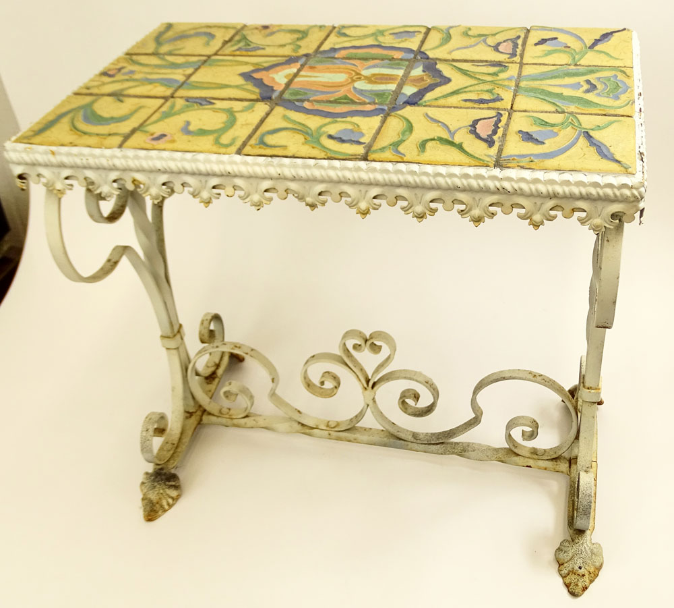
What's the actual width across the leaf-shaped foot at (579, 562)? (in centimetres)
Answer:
About 6.1 cm.
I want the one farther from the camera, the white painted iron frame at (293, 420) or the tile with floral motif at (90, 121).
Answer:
The white painted iron frame.
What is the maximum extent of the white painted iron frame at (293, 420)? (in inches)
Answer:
About 30.9 in.
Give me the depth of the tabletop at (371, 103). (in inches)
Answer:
About 61.9 in.
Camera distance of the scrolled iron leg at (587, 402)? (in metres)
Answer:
About 1.643 m.
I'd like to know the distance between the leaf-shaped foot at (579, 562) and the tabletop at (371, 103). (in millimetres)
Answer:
About 651 mm.
